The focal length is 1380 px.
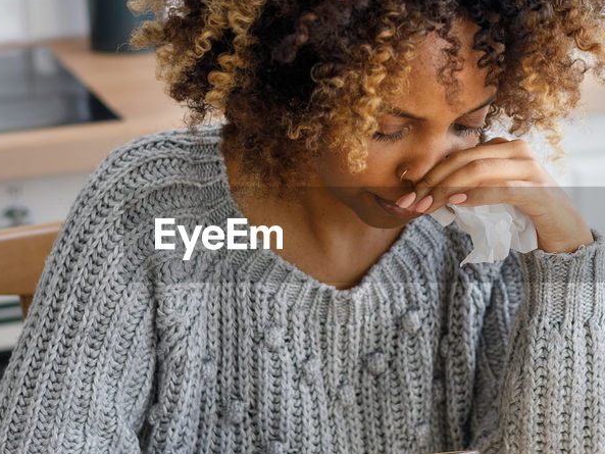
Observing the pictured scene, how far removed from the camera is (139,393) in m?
1.14

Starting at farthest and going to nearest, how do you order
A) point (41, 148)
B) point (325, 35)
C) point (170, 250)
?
point (41, 148)
point (170, 250)
point (325, 35)

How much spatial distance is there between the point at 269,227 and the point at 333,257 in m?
0.06

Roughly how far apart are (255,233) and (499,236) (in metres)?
0.21

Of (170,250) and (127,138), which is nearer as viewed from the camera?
(170,250)

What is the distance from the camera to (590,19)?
3.44ft

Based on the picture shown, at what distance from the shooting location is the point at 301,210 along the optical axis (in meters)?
1.20

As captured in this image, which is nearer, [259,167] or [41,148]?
[259,167]

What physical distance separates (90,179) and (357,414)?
1.01 ft

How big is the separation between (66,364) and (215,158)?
0.74 ft

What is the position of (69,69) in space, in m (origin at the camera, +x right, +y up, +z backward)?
(-0.37, 0.25, -2.21)

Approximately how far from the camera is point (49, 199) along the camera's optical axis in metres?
1.89

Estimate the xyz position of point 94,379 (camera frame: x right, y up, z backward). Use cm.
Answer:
(-16, -12, -109)

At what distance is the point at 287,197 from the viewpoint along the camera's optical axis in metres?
1.17

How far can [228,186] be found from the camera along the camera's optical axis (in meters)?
1.18

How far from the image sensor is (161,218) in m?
1.15

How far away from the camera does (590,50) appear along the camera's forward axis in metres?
1.06

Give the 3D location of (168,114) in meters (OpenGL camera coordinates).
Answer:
(-0.19, 0.16, -1.92)

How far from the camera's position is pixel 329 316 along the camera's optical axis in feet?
3.87

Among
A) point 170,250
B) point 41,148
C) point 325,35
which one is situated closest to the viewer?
point 325,35

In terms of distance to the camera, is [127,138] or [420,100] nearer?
[420,100]

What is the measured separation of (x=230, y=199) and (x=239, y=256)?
50 mm

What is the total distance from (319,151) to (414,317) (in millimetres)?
208
